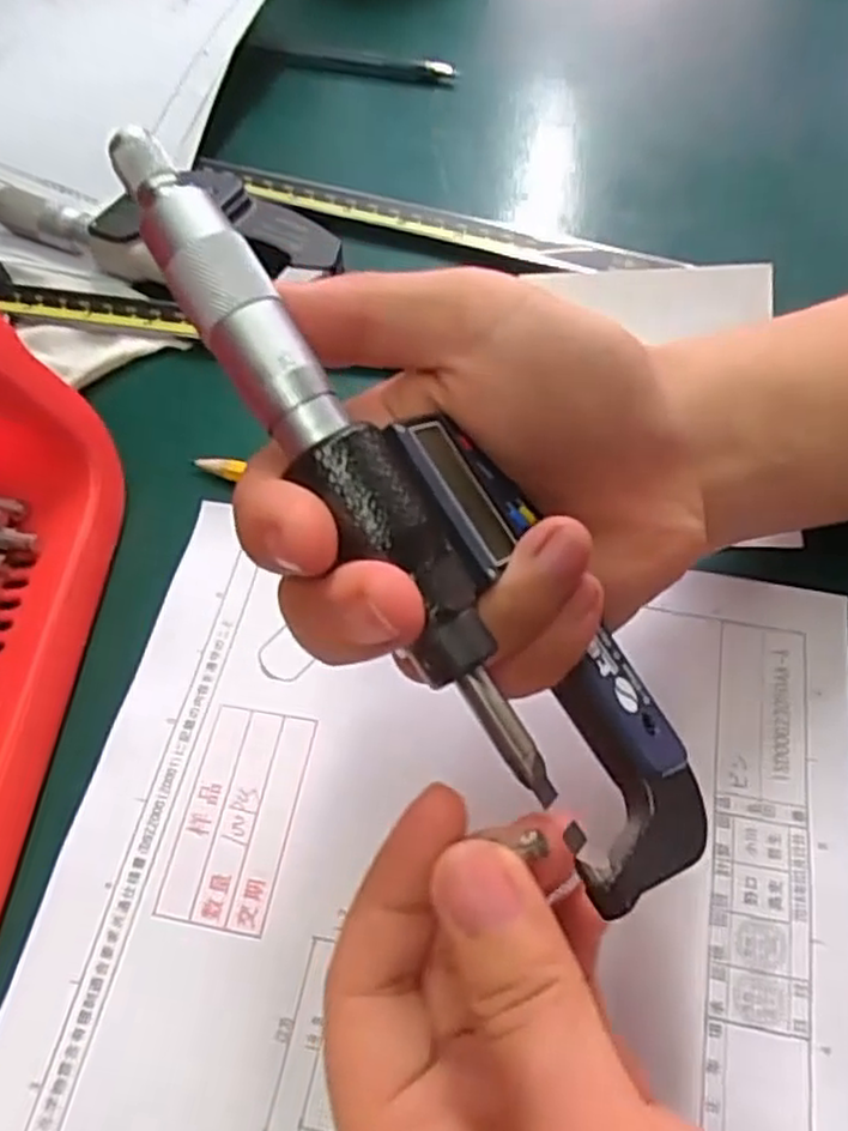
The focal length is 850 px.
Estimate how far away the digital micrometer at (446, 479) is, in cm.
17.1
